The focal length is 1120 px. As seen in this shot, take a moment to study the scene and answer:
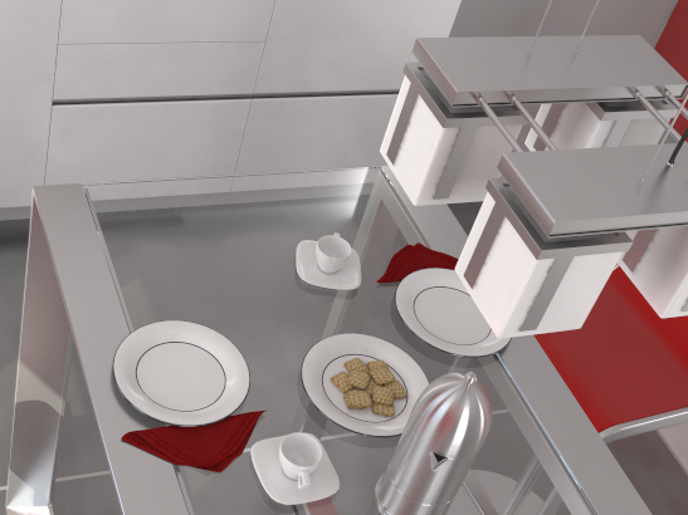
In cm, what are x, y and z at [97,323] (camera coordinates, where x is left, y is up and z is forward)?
(40, -11, 177)

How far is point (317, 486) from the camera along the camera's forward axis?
1.64m

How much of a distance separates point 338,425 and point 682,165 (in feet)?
2.51

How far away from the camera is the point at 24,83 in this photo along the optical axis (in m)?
2.96

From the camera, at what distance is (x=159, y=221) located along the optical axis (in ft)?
6.53

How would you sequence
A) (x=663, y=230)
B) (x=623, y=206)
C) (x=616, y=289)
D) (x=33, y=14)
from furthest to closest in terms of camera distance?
(x=33, y=14), (x=616, y=289), (x=663, y=230), (x=623, y=206)

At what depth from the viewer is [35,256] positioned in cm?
208

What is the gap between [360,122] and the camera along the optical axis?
11.6ft

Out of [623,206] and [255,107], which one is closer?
[623,206]

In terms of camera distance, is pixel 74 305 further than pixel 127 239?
No

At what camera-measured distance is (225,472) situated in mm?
1625

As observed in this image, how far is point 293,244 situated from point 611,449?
1.60m

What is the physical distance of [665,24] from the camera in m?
4.46

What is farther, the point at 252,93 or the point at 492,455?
the point at 252,93

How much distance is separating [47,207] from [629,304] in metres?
1.33

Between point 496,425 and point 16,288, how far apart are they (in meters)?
1.77

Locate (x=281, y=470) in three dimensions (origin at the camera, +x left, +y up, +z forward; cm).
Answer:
(9, -31, 165)

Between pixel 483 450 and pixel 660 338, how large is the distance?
2.84 feet

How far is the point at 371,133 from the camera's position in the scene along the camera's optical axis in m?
3.59

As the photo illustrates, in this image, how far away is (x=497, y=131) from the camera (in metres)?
1.21

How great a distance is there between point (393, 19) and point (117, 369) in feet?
6.20

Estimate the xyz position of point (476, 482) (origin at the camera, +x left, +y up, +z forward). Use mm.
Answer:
(-198, -342, 1733)

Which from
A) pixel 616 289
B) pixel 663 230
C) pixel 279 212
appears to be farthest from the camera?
pixel 616 289
